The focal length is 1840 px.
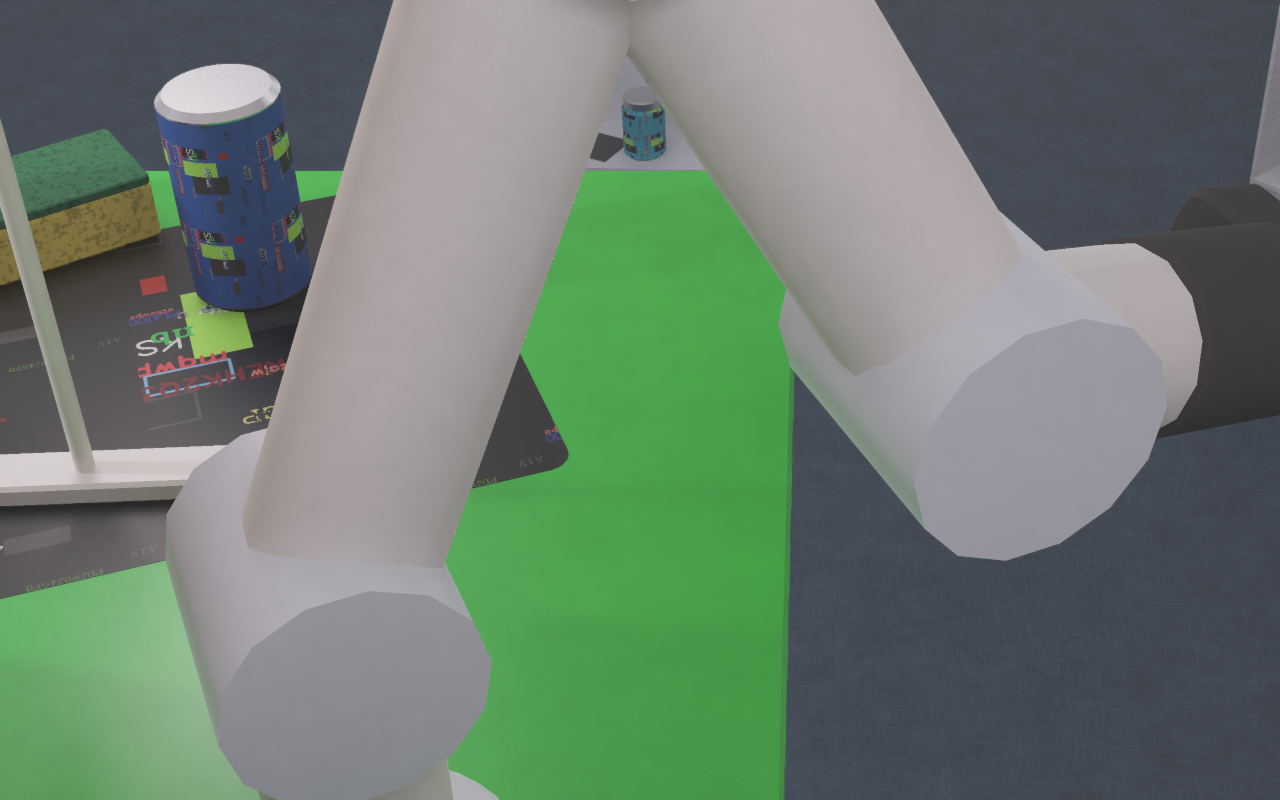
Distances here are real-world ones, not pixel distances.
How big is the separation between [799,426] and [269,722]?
1.84 m

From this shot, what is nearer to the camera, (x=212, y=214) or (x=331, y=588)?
(x=331, y=588)

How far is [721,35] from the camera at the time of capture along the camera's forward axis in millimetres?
471

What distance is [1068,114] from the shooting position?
300.4 centimetres

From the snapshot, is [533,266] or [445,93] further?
[533,266]

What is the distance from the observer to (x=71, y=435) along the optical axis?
0.87 metres

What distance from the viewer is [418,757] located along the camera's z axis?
0.57 m

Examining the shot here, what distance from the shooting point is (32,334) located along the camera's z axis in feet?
3.31

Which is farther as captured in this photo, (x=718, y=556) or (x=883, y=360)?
(x=718, y=556)

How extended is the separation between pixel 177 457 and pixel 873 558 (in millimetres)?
1349

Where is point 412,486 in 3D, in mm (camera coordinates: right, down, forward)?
(-65, 25, 526)

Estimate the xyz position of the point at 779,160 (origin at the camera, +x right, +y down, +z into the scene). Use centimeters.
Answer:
(3.7, -6.4, 49.2)

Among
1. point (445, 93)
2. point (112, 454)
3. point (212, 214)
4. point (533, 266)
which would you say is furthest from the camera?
point (212, 214)

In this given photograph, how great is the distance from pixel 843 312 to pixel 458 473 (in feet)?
0.40

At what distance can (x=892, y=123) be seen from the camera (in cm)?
49.4

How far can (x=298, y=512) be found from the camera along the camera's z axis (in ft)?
1.74

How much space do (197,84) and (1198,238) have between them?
571 millimetres

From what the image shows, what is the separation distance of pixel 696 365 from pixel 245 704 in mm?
463

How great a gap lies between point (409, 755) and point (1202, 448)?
1.88 m

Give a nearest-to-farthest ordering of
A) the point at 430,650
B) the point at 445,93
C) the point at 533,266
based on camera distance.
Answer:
the point at 445,93, the point at 533,266, the point at 430,650

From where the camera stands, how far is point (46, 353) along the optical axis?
2.770 feet

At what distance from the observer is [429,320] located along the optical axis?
1.640 feet

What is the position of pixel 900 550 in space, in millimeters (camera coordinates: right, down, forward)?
(304, 175, 2146)
